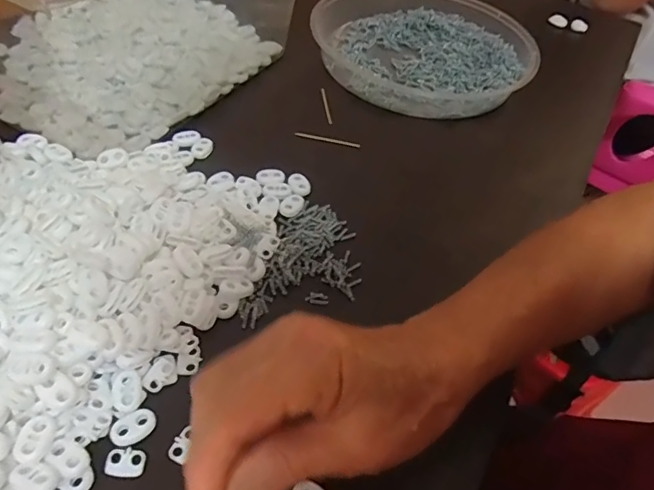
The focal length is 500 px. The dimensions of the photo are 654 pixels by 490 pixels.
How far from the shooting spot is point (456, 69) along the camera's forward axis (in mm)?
518

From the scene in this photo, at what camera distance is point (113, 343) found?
268mm

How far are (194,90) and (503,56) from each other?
322 millimetres

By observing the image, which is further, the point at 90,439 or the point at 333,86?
the point at 333,86

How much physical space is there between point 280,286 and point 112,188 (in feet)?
0.426

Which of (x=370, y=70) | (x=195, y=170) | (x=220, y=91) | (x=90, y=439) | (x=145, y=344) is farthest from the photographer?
(x=370, y=70)

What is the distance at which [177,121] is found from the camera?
0.427 metres

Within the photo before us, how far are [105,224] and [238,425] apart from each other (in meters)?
0.183

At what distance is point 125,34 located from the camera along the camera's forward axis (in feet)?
1.607

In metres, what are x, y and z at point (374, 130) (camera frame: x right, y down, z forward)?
(0.043, -0.103, 0.446)

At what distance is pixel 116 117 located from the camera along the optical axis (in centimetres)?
42.2

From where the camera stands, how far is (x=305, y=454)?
183 millimetres

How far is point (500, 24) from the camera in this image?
22.13 inches

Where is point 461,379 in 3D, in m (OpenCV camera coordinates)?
(0.056, 0.056, 0.206)

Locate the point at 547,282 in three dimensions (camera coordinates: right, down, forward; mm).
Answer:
(113, 19, 254)

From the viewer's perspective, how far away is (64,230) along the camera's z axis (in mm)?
296

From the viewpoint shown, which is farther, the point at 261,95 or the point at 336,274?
the point at 261,95

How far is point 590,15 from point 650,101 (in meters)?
0.247

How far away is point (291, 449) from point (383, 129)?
1.079 ft

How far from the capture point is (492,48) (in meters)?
0.535

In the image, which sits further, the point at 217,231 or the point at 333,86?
the point at 333,86

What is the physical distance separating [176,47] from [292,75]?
0.116 m

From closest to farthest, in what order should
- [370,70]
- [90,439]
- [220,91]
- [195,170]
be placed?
[90,439], [195,170], [220,91], [370,70]
